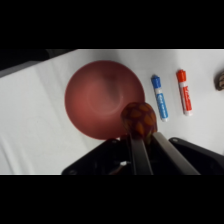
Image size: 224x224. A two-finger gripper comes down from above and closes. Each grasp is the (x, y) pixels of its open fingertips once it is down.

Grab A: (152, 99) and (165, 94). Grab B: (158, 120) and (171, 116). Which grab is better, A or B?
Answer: A

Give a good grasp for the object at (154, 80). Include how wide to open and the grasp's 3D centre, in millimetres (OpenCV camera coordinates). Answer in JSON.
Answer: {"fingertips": [[152, 102], [166, 97]], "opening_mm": 40, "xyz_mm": [123, -36, 317]}

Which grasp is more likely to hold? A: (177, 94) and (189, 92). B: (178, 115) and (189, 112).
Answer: A

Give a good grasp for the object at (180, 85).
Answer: [[176, 95], [190, 91]]

